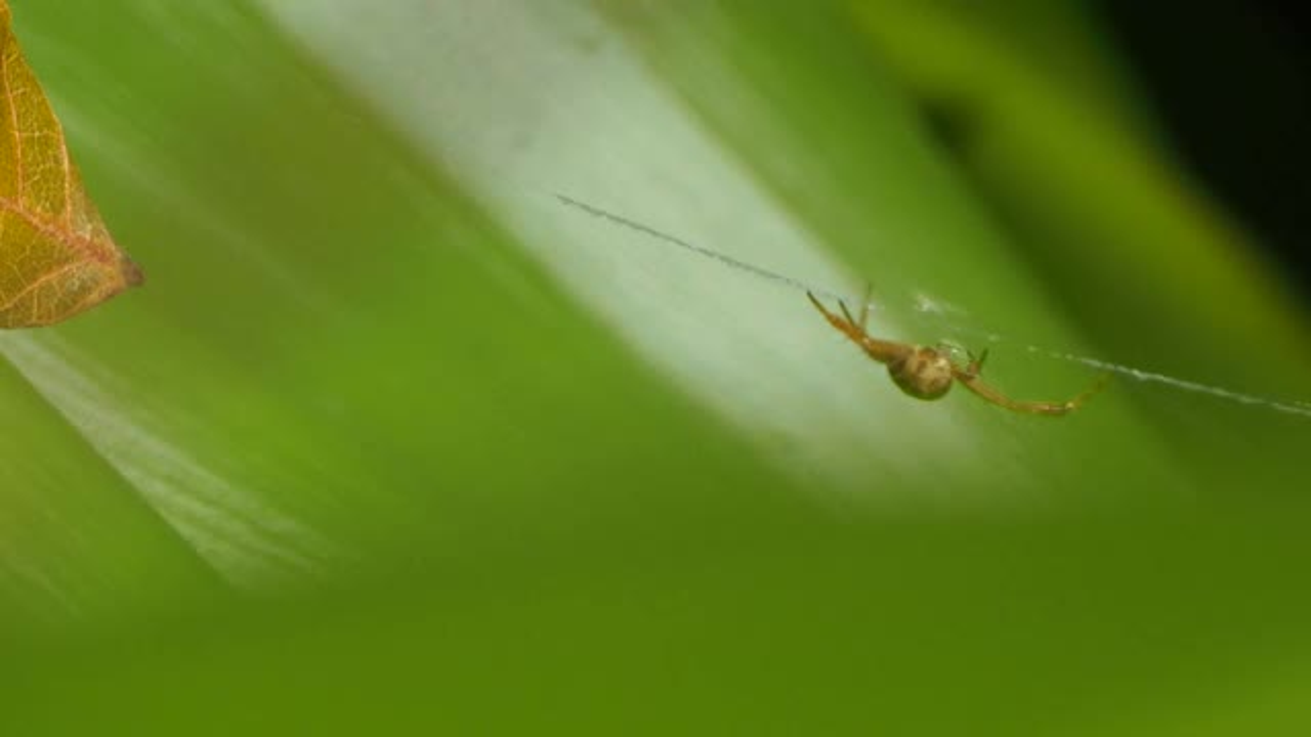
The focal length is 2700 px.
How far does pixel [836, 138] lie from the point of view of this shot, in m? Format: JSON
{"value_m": 0.150}
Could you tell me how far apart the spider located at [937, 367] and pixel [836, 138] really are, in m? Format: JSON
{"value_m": 0.014}
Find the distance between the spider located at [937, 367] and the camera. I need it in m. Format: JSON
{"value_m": 0.148}
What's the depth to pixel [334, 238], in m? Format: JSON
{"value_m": 0.143}
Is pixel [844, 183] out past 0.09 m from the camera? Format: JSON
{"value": true}
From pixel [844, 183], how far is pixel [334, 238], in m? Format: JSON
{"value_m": 0.029}
